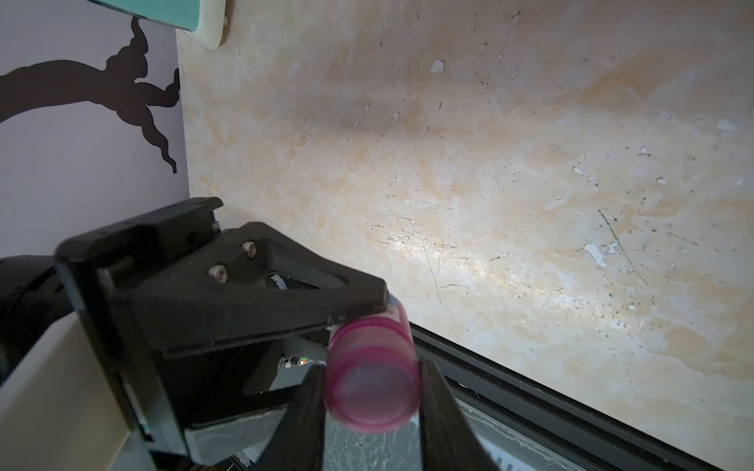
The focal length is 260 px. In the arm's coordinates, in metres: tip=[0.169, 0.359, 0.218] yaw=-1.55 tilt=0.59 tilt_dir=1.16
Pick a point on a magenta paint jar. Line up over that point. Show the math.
Magenta paint jar: at (373, 380)
Spot straight below the gripper: (369, 377)
Gap right in the image ≈ 0.004 m
Gap up in the image ≈ 0.006 m
Image right, in the arm's axes = (cos(yaw), sin(yaw)) = (cos(-1.55), sin(-1.55)) = (0.021, -1.000)
Image up, in the arm's axes = (-sin(yaw), cos(yaw)) = (1.000, 0.021)
Move = gap right × image right + gap up × image up = 0.004 × (0.021, -1.000) + 0.006 × (1.000, 0.021) = (0.006, -0.004) m
New position = tip + move = (0.169, 0.359) + (0.006, -0.004) = (0.175, 0.355) m
Distance to move = √(0.006² + (-0.004)²) = 0.007 m
Lined up to begin with (within 0.02 m)? 0.007 < 0.02, so yes
